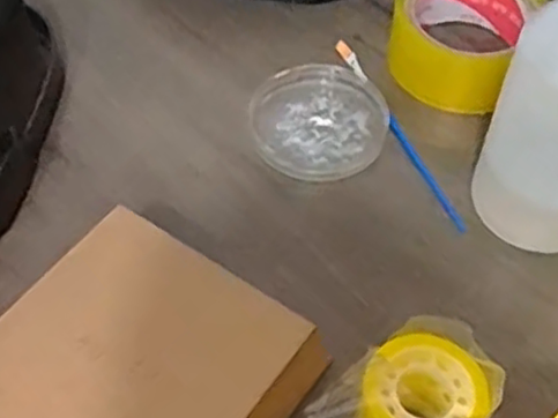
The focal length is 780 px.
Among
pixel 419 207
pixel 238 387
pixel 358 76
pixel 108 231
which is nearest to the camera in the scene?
pixel 238 387

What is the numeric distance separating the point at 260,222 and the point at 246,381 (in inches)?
4.90

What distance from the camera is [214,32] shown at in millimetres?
551

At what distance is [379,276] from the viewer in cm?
44.1

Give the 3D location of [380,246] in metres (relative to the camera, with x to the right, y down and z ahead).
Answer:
(0.058, 0.021, 0.449)

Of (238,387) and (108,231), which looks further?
(108,231)

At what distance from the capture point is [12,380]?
350mm

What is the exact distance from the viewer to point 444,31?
55.6 cm

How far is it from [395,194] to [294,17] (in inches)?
6.46

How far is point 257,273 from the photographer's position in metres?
0.44

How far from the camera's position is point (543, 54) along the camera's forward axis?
1.205ft

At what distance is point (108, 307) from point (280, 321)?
83mm

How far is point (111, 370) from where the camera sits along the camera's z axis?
1.157ft

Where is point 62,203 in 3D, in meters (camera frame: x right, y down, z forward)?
(-0.128, -0.003, 0.461)

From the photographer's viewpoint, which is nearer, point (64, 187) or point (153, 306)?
point (153, 306)

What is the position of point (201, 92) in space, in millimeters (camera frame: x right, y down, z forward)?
(-52, -77, 520)

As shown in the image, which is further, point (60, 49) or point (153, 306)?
point (60, 49)

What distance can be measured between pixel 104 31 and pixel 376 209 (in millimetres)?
236

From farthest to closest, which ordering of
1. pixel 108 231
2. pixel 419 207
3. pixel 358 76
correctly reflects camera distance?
pixel 358 76 → pixel 419 207 → pixel 108 231

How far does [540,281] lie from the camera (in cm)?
43.0

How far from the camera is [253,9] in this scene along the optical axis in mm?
551

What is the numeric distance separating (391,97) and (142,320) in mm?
234

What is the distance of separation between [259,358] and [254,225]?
114 mm
